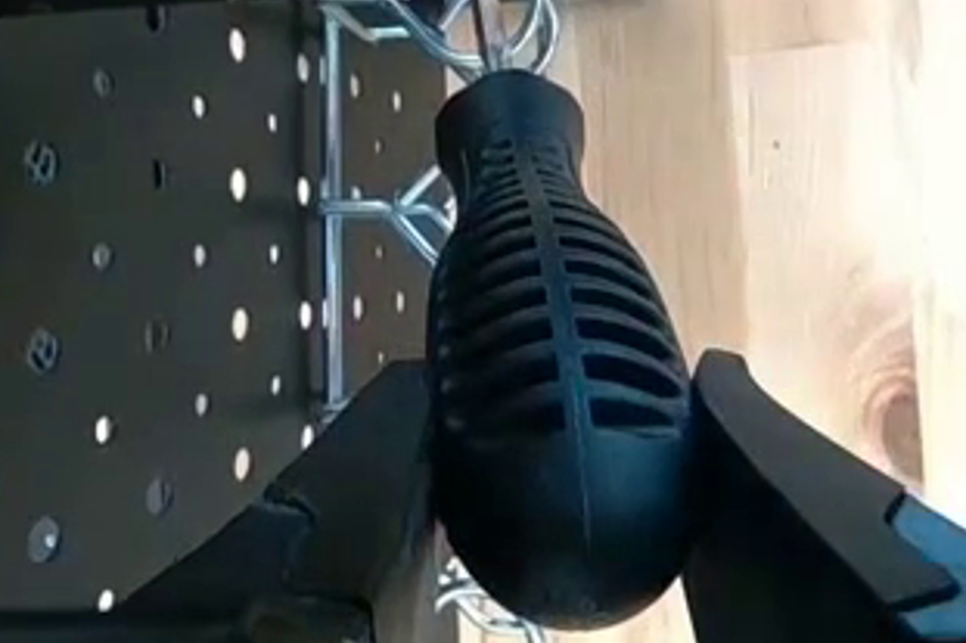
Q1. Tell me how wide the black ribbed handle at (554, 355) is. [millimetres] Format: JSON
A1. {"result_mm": 24}

